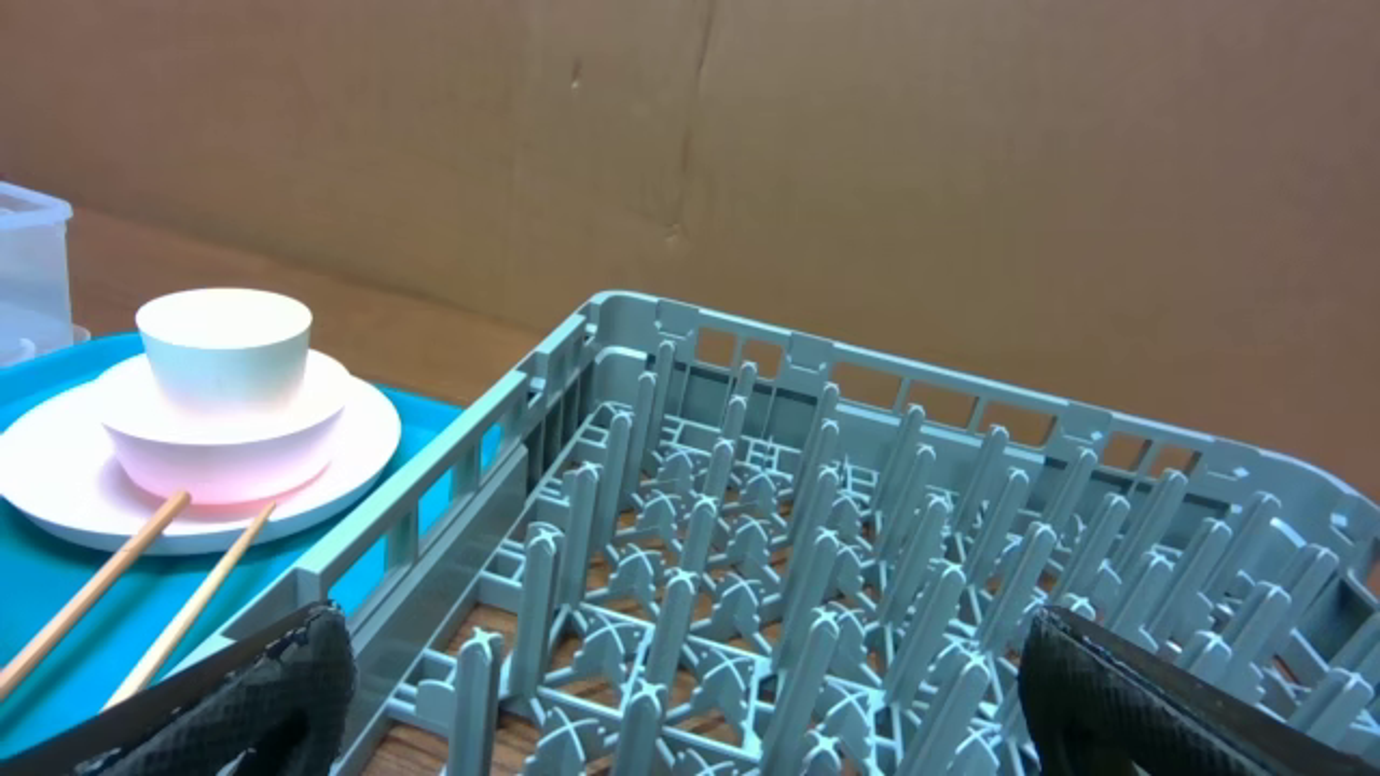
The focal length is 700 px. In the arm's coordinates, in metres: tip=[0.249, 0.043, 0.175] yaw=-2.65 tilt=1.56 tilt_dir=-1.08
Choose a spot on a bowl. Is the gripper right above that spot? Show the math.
Bowl: at (227, 335)
Spot straight below the gripper: below the image
Offset right in the image ≈ -0.212 m
Offset up in the image ≈ 0.245 m
Image right, in the arm's axes = (cos(yaw), sin(yaw)) = (cos(-2.65), sin(-2.65)) = (-0.882, -0.472)
Image up, in the arm's axes = (-sin(yaw), cos(yaw)) = (0.472, -0.882)
Move = offset right × image right + offset up × image up = -0.212 × (-0.882, -0.472) + 0.245 × (0.472, -0.882) = (0.303, -0.116) m
New position = tip + move = (0.249, 0.043) + (0.303, -0.116) = (0.552, -0.073) m
Length of the move = √(0.303² + (-0.116)²) = 0.324 m
Lined up (within 0.02 m)? 0.324 ≥ 0.02, so no
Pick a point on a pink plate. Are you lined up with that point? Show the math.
Pink plate: at (65, 483)
Spot straight below the gripper: below the image
Offset right in the image ≈ -0.274 m
Offset up in the image ≈ 0.208 m
Image right, in the arm's axes = (cos(yaw), sin(yaw)) = (cos(-2.65), sin(-2.65)) = (-0.882, -0.472)
Image up, in the arm's axes = (-sin(yaw), cos(yaw)) = (0.472, -0.882)
Move = offset right × image right + offset up × image up = -0.274 × (-0.882, -0.472) + 0.208 × (0.472, -0.882) = (0.340, -0.054) m
New position = tip + move = (0.249, 0.043) + (0.340, -0.054) = (0.589, -0.011) m
Length of the move = √(0.340² + (-0.054)²) = 0.344 m
Lined up (within 0.02 m)? 0.344 ≥ 0.02, so no
